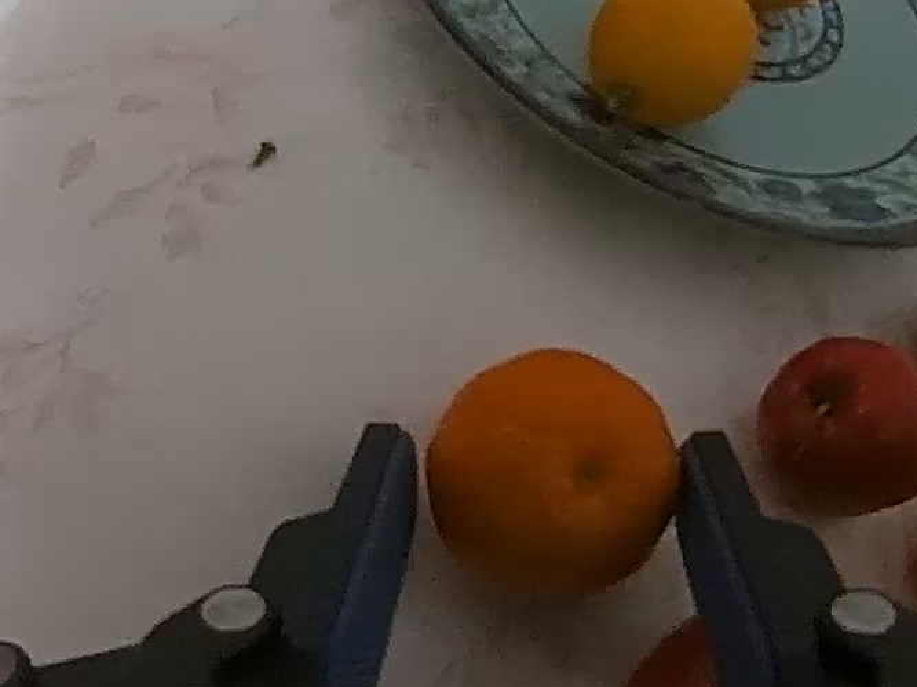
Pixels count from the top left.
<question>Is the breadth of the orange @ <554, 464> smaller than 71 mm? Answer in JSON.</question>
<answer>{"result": true}</answer>
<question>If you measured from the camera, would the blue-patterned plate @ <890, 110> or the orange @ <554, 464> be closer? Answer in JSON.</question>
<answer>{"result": "orange"}</answer>
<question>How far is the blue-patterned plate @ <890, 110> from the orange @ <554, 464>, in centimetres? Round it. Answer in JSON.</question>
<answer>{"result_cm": 14}</answer>
